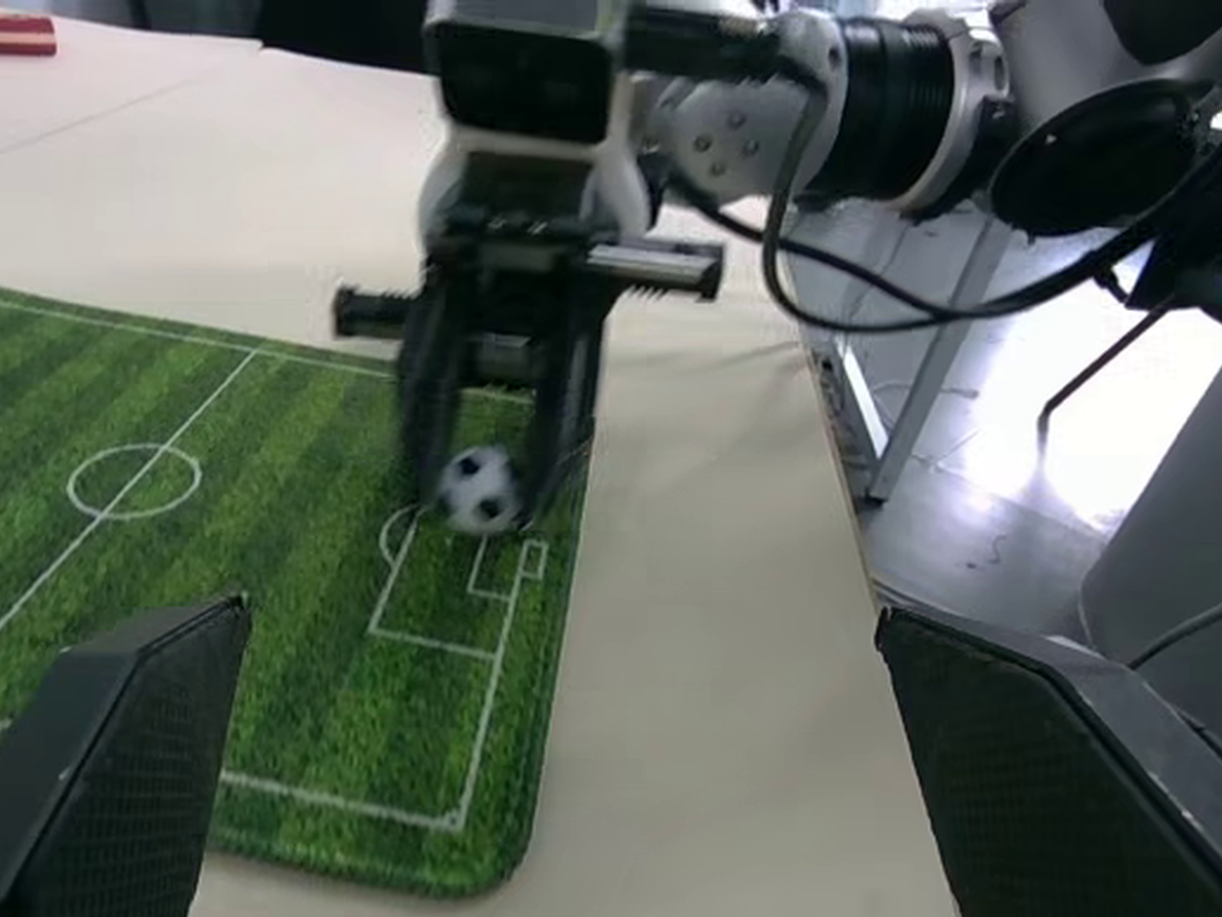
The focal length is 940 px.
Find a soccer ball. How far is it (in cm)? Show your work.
Pixel: (477, 491)
Edges: (479, 446), (479, 534)
Size in the image = 534 - 446 = 88 px
Physical size ~ 2.2 cm
Depth = focal length * physical size / size in the image = 940 * 2.2 / 88 = 23.5 cm
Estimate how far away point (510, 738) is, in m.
0.192
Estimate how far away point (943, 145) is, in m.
0.312
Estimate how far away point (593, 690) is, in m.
0.212
